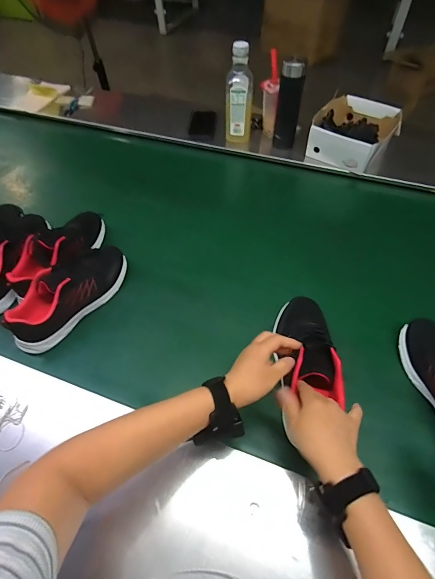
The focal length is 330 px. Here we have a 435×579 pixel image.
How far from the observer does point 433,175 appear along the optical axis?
1.172 m

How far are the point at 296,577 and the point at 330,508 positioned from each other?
118mm

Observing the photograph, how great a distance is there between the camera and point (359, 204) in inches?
34.96

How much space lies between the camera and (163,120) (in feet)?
6.848

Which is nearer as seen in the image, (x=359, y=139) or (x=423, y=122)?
(x=359, y=139)

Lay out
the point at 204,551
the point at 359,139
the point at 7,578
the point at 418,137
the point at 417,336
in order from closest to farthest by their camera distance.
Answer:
the point at 7,578 → the point at 204,551 → the point at 417,336 → the point at 359,139 → the point at 418,137

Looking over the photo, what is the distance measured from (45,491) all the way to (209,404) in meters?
0.184

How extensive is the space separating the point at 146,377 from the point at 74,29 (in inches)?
76.02

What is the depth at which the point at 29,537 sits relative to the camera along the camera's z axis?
0.248 meters

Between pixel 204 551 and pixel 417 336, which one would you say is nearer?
pixel 204 551

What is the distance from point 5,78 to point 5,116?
353mm

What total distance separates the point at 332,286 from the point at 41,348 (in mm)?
683

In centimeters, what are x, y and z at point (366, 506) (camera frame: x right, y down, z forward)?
(15.3, 22.4, 33.9)

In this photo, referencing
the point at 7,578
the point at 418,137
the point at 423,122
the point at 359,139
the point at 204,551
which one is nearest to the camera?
the point at 7,578

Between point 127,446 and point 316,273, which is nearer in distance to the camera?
point 127,446

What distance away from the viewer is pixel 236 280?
903mm

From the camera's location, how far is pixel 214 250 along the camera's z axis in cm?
88.4

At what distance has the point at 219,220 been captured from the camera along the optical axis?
2.900 ft

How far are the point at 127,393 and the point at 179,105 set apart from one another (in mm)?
2038

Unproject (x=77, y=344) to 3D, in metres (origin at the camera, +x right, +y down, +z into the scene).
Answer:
(-0.264, 0.103, 0.620)

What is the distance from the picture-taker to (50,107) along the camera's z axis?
1184 millimetres

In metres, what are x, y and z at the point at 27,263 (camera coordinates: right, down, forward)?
(-0.382, -0.053, 0.658)

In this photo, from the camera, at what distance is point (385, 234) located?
833 mm
